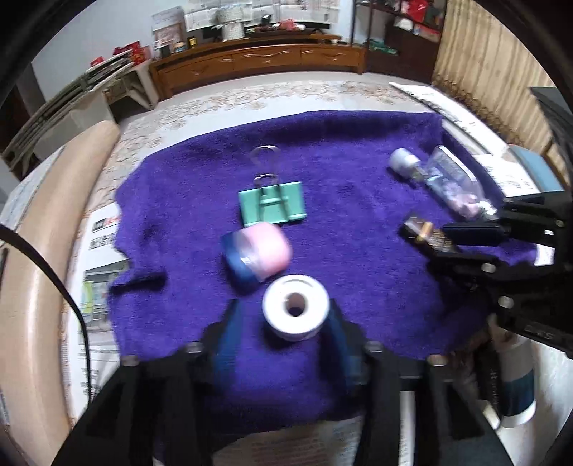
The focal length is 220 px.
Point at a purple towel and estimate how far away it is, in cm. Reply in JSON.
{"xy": [178, 203], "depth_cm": 16.2}
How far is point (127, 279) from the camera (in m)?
0.094
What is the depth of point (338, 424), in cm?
9.4
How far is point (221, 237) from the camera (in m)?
0.129
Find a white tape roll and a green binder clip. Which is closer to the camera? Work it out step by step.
White tape roll: at (291, 293), depth ≈ 10.2 cm
Green binder clip: at (275, 203), depth ≈ 14.8 cm
Comparison: 10.2 < 14.8
Answer: white tape roll
